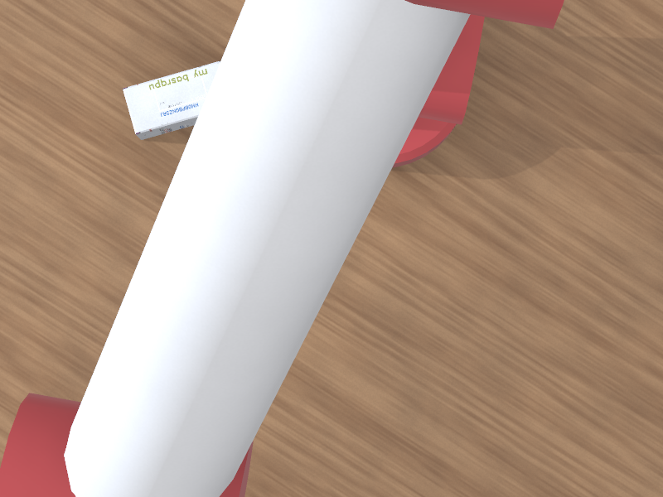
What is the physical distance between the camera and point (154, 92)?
106.3 centimetres

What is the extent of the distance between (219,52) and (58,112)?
3.74 inches

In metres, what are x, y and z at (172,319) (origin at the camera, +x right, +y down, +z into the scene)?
(-0.047, 0.021, 0.592)

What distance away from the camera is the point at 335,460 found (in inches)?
42.87

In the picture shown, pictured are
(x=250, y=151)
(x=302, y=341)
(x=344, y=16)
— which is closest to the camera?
(x=344, y=16)

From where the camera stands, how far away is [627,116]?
109.7cm

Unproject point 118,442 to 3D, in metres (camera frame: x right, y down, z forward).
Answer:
(-0.068, 0.062, 0.631)

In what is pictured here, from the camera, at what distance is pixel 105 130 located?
43.16 inches

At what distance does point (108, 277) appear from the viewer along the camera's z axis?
1093 mm

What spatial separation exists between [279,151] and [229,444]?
0.13m

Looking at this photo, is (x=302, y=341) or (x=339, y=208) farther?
(x=302, y=341)

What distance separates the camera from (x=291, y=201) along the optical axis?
1.804ft

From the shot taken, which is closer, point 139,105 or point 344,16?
point 344,16

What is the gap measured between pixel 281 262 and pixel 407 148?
0.50 metres

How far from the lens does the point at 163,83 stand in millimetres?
1064

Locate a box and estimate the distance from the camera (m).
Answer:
(169, 101), 1.063 m

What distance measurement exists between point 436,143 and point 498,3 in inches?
22.46

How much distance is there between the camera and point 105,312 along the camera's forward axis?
1092 millimetres
